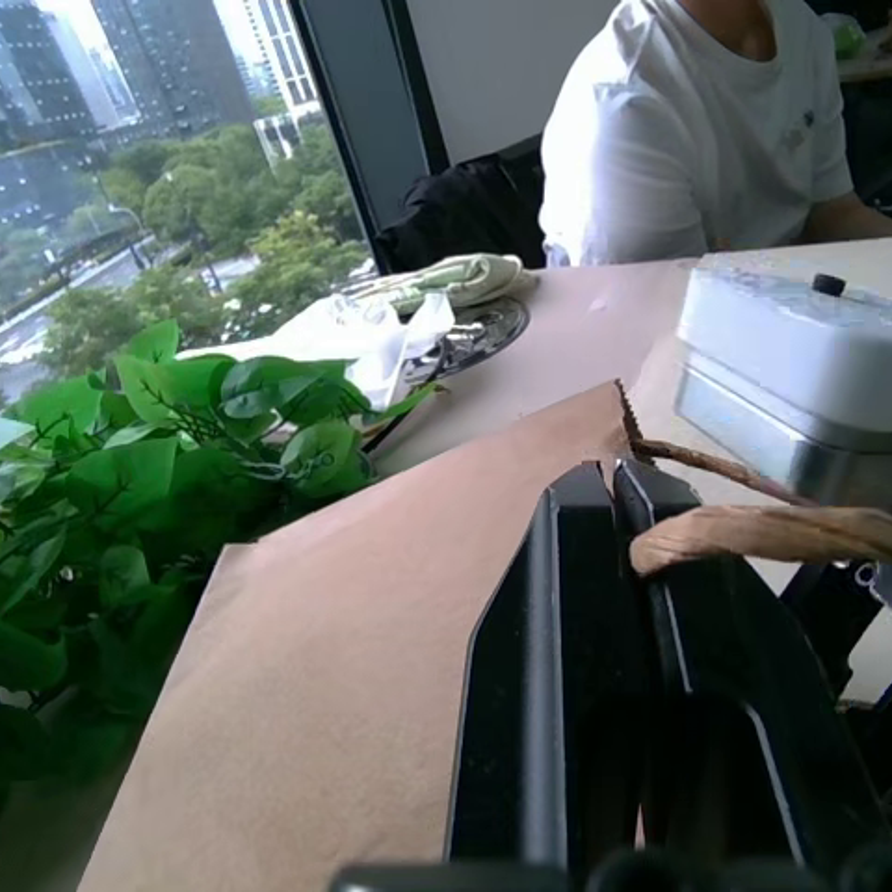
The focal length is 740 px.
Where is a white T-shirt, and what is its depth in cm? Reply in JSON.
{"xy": [692, 131], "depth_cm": 80.4}
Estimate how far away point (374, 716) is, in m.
0.143
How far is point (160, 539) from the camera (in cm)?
36.8
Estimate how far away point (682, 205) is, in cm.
80.9
